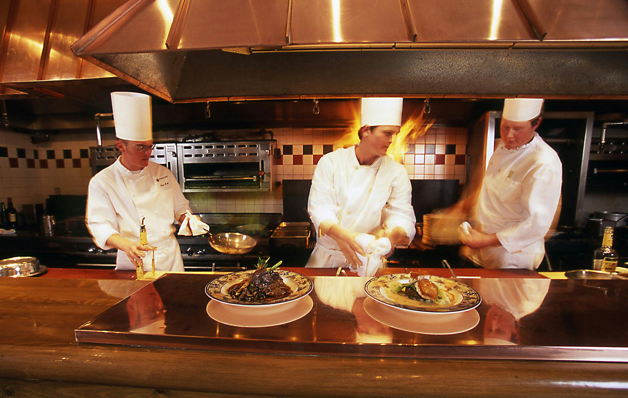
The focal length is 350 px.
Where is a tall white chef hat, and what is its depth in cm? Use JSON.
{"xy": [132, 115], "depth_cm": 171.1}
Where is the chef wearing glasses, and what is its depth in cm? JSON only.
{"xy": [135, 193], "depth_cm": 183.9}
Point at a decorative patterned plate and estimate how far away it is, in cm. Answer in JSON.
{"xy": [408, 303], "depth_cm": 91.1}
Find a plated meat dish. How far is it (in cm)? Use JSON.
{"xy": [261, 285], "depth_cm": 96.8}
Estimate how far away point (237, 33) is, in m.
0.881
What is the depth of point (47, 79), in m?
1.215
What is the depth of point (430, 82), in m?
1.341
